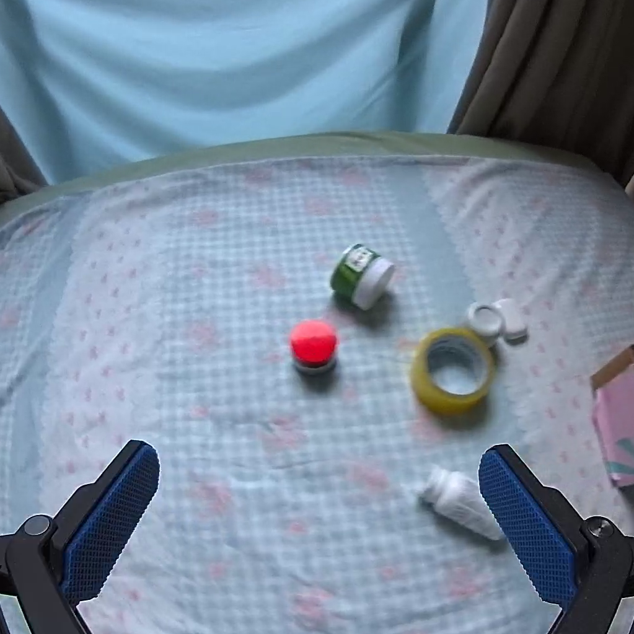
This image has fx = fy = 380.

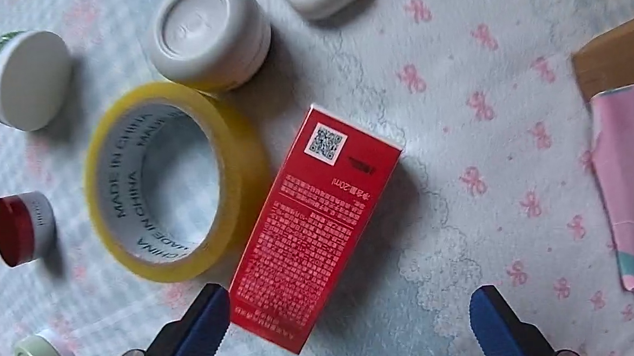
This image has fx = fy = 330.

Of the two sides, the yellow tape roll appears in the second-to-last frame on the right.
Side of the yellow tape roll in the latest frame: left.
